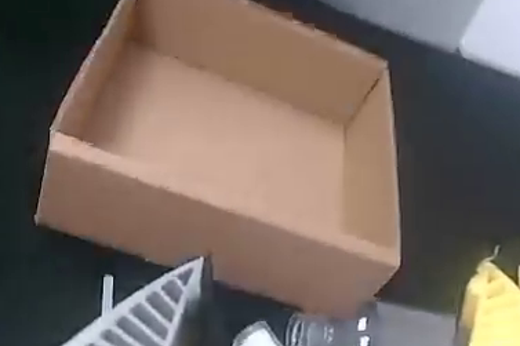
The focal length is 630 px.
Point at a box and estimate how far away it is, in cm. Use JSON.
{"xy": [217, 241], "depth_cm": 27.8}
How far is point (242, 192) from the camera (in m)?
0.346
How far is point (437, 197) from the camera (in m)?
0.406
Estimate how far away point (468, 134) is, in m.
0.465
